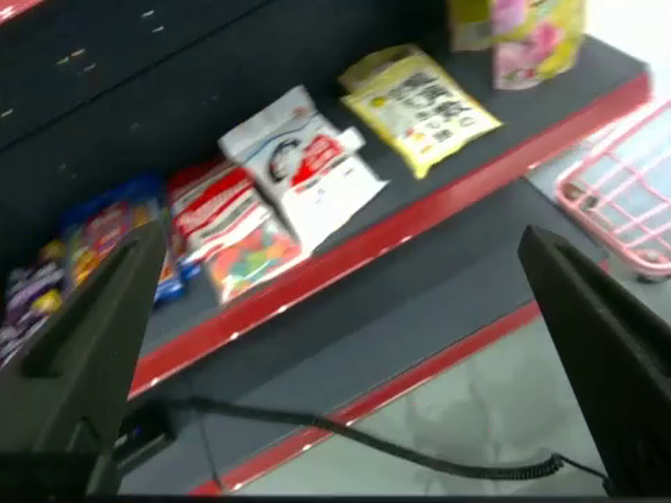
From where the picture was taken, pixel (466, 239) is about 100.6 centimetres away.
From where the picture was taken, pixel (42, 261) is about 68.1 centimetres away.
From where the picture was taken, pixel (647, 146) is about 111.6 centimetres away.
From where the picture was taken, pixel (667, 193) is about 106.7 centimetres away.
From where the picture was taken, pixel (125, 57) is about 60.3 centimetres away.
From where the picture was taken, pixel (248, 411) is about 90.8 centimetres away.
